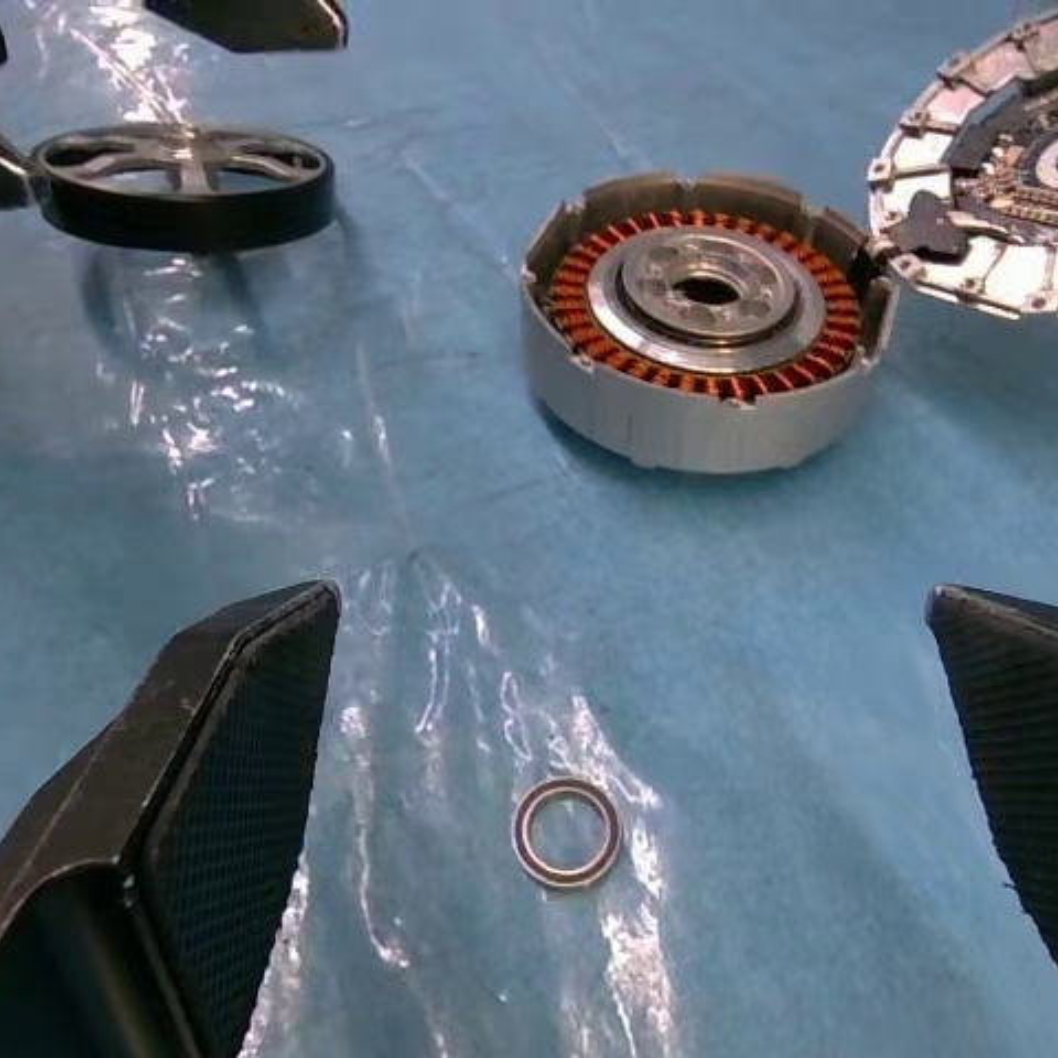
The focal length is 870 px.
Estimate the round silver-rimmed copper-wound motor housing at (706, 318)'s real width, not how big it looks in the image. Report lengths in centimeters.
Approximately 8.6cm.
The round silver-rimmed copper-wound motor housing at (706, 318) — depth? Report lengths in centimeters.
Approximately 20.9cm.
